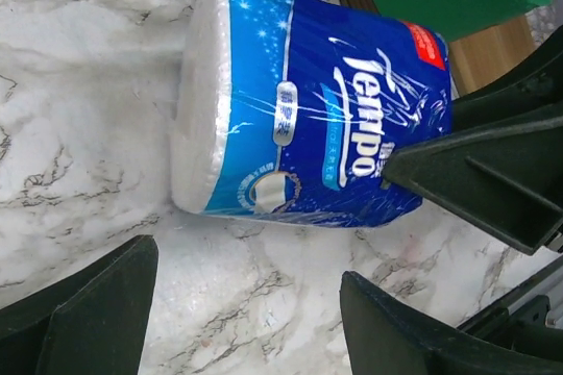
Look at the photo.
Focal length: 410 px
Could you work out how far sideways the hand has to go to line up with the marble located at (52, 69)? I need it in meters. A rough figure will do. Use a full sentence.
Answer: Lining my fingers up with the marble located at (52, 69) takes a sideways move of 0.10 meters to the left.
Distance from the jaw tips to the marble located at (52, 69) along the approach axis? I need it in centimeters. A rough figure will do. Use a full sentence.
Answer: The marble located at (52, 69) lies ahead of the gripper tips, along the gripper axis, by 11 centimeters.
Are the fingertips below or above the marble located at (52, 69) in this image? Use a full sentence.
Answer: The fingertips appear below the marble located at (52, 69) in the image.
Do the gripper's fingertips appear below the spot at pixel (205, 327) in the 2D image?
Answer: No.
